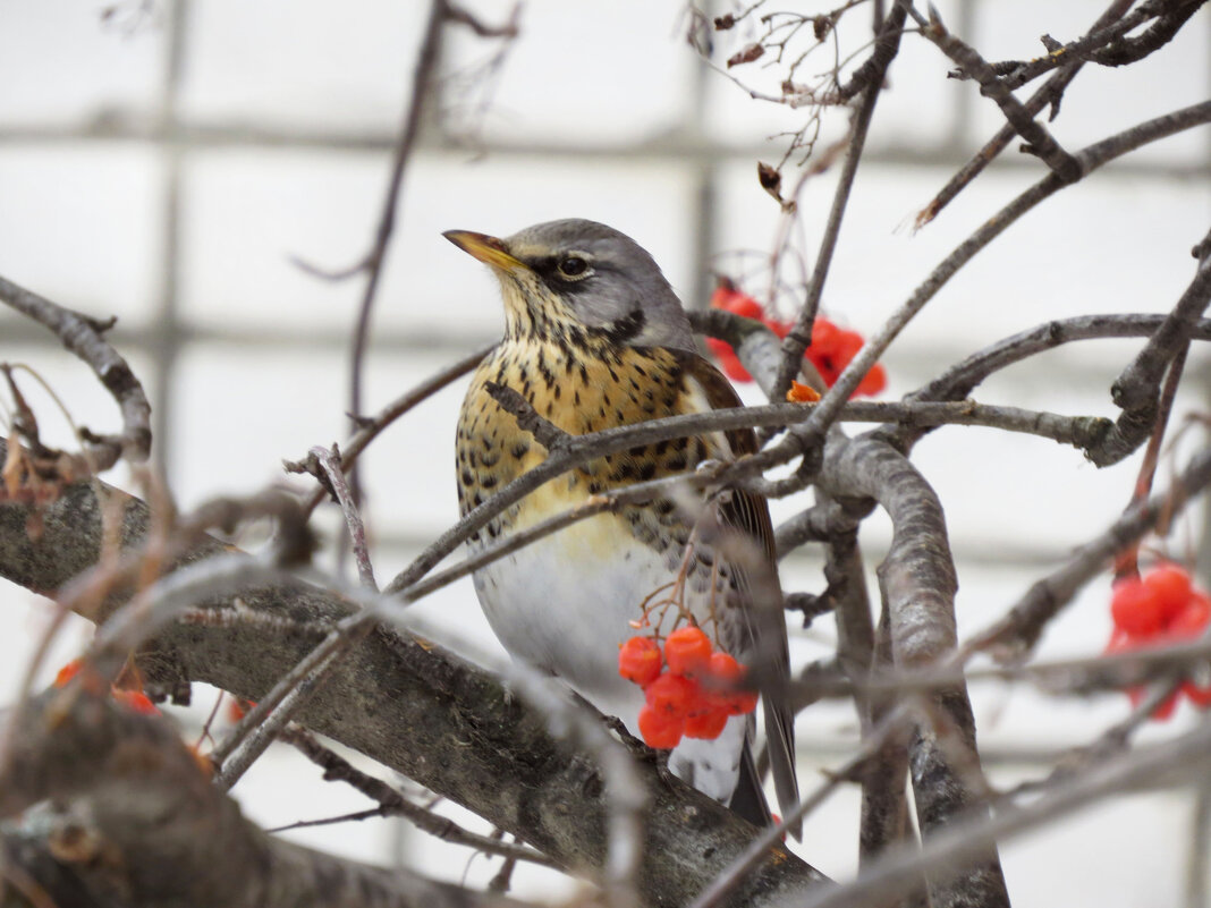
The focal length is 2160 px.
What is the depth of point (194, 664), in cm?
49.0
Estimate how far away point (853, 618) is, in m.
0.608
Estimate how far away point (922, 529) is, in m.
0.476
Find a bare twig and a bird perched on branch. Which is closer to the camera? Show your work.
Bare twig: at (401, 803), depth ≈ 51.3 cm
Bird perched on branch: at (628, 550), depth ≈ 60.0 cm
Compare the depths: 51.3 < 60.0
Closer: bare twig
